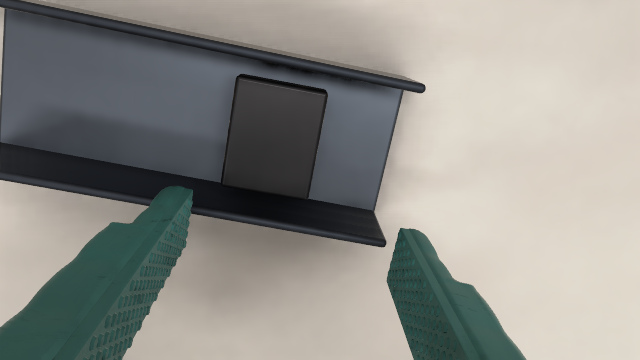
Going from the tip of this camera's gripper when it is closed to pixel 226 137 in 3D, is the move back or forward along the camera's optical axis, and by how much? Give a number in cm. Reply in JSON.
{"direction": "forward", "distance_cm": 3.7}

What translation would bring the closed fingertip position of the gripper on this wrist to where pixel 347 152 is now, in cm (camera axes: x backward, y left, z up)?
(-4.1, -2.4, 3.5)

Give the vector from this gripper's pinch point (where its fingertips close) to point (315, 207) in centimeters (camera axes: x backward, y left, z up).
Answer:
(-3.6, -0.9, 1.0)

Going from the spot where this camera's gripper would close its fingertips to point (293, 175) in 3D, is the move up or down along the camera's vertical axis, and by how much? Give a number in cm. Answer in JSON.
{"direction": "up", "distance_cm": 2.4}

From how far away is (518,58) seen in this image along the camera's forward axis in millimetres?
245

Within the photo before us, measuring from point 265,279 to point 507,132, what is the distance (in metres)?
0.142

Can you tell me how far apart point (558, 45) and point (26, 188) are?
0.263m

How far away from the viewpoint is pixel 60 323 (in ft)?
0.336

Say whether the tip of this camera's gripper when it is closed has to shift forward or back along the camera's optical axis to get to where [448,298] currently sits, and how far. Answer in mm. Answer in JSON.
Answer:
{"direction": "back", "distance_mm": 56}

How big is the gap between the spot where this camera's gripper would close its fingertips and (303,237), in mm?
59

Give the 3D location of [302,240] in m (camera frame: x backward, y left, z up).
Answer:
(-0.265, 0.009, -0.031)

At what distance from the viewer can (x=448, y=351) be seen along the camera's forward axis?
0.135 m

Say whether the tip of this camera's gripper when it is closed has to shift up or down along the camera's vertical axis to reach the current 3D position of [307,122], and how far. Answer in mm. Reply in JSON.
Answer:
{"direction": "up", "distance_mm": 47}

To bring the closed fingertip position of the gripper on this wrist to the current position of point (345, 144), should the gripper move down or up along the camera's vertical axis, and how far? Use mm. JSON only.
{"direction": "up", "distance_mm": 39}

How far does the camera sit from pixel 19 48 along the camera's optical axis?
0.230 metres

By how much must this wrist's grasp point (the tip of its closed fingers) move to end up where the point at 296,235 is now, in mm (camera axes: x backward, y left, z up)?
(-58, 1, -6)

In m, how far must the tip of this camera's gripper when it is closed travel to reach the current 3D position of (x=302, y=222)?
0.014

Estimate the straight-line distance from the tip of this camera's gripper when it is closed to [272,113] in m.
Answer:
0.054

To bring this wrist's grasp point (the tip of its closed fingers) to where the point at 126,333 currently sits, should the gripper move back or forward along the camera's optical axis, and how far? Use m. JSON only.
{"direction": "back", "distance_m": 0.076}

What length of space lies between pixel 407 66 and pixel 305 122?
5.8 centimetres
